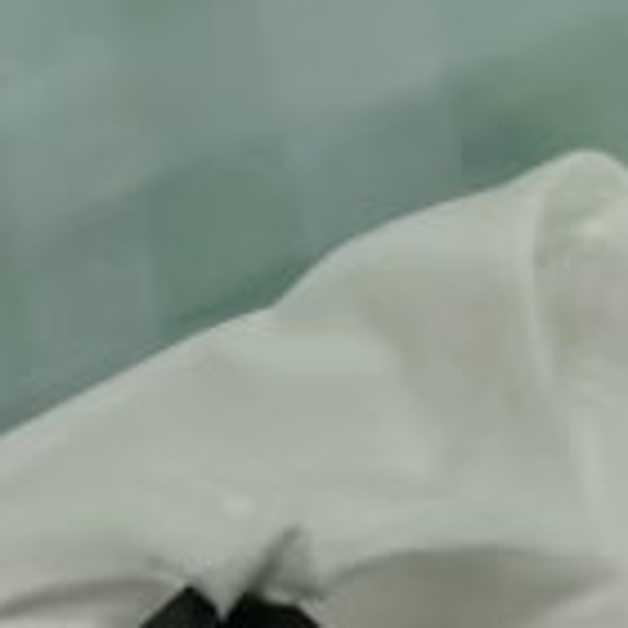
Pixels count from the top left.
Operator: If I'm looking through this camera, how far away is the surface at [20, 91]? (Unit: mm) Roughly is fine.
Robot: 263 mm
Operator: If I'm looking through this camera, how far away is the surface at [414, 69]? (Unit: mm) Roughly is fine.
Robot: 226 mm
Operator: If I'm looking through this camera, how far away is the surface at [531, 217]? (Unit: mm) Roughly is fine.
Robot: 210 mm
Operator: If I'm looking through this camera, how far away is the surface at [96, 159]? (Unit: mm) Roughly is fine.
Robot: 252 mm
